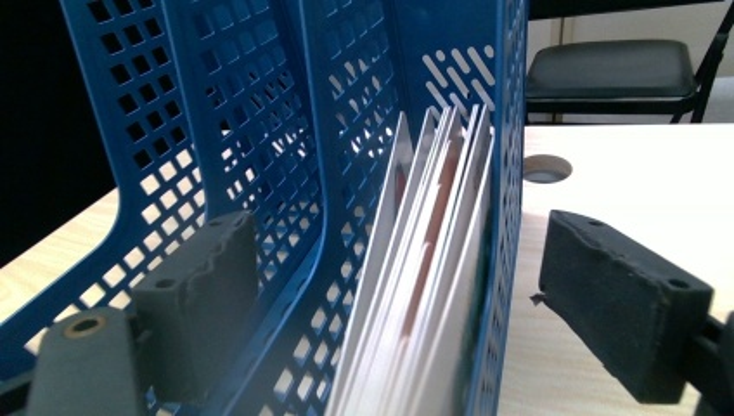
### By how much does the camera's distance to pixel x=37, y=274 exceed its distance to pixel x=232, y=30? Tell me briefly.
Estimated 17.1 centimeters.

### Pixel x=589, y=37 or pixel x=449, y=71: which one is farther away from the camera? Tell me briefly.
The farther one is pixel x=589, y=37.

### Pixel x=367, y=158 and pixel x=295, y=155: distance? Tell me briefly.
My estimate is 9.3 centimeters.

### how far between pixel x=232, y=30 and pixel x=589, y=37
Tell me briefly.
Straight line: 146.3 centimeters.

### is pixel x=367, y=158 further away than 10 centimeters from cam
yes

